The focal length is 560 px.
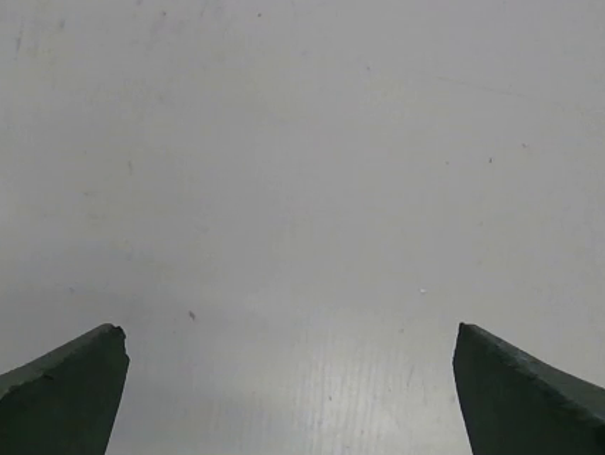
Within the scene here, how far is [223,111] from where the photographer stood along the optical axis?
13.05 inches

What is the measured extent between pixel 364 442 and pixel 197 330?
112mm

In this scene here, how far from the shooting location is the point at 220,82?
1.100ft

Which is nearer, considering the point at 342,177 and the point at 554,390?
the point at 554,390

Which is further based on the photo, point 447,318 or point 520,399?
point 447,318

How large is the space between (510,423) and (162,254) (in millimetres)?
231

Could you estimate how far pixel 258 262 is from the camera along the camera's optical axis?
12.39 inches

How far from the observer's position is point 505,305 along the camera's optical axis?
1.105 feet

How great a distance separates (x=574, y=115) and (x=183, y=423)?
0.315m

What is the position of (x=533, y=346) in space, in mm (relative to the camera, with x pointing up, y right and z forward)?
(-72, 140, 334)

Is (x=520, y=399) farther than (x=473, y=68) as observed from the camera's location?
No

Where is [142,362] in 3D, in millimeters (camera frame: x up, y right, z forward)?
(-72, -85, 290)

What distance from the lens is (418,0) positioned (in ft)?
1.229

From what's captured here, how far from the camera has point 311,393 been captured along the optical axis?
303mm

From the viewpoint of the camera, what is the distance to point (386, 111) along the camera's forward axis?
351mm

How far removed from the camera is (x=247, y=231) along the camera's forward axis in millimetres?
318

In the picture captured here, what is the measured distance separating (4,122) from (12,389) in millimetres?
256

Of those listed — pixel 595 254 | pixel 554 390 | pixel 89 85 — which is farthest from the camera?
pixel 595 254

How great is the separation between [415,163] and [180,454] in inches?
8.54

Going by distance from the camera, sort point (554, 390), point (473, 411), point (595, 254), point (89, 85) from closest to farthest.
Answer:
point (554, 390), point (473, 411), point (89, 85), point (595, 254)

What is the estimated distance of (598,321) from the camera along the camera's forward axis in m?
0.346

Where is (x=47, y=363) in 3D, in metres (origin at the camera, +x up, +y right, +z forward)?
(-0.027, -0.051, 0.108)

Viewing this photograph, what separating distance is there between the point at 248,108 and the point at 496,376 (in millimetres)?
251
